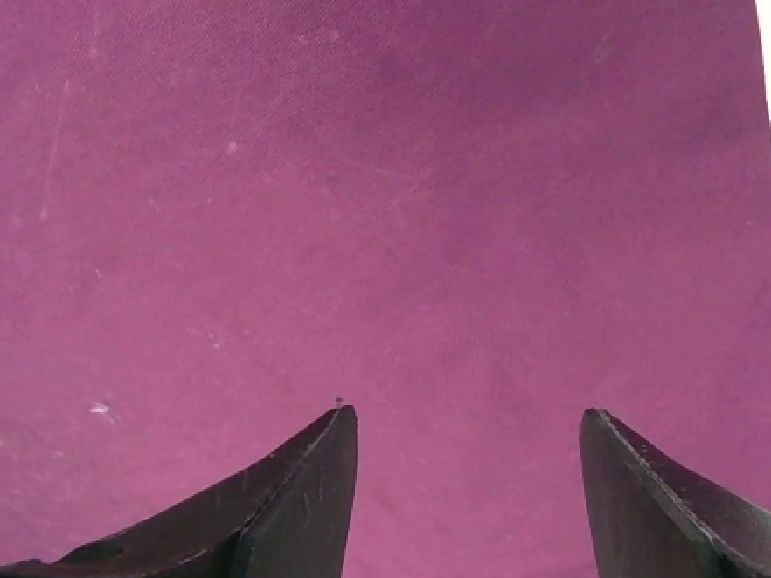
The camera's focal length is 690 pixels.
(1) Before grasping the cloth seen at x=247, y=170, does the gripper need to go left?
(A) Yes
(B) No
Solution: (A) Yes
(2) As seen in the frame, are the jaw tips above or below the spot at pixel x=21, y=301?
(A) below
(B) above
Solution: (A) below
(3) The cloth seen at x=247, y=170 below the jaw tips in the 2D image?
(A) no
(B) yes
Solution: (A) no
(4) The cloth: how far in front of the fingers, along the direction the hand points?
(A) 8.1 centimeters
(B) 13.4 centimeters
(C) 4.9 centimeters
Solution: (A) 8.1 centimeters
